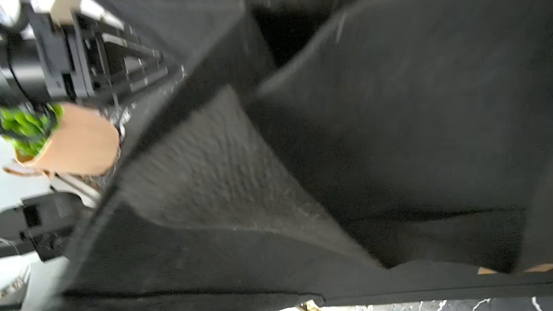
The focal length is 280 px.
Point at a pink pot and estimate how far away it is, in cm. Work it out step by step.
Pixel: (82, 148)
Opposite edges: (52, 132), (99, 173)
Size in the image = sqrt((99 - 52)^2 + (173 - 132)^2) = 62 px
True size ≈ 11.2 cm
Depth = focal length * true size / size in the image = 280 * 11.2 / 62 = 50.6 cm
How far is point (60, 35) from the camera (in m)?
0.22
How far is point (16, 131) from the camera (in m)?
0.45
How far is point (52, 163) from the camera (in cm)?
48.8
